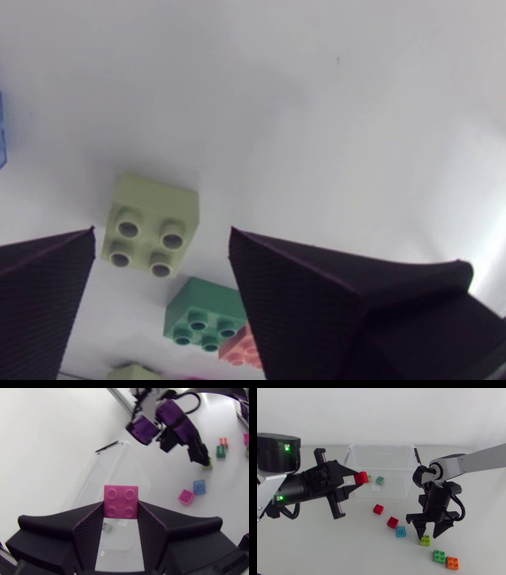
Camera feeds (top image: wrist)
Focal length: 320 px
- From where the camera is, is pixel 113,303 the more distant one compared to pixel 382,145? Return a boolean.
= true
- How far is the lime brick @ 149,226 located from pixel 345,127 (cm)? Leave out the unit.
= 8.2
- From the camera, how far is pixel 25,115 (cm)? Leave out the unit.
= 9.5
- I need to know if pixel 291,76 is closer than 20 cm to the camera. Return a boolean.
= true
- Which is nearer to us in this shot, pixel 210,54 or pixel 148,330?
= pixel 210,54
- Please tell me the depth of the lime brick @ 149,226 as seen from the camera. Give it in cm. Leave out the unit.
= 10.8
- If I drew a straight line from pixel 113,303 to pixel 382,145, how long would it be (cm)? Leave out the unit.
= 15.5
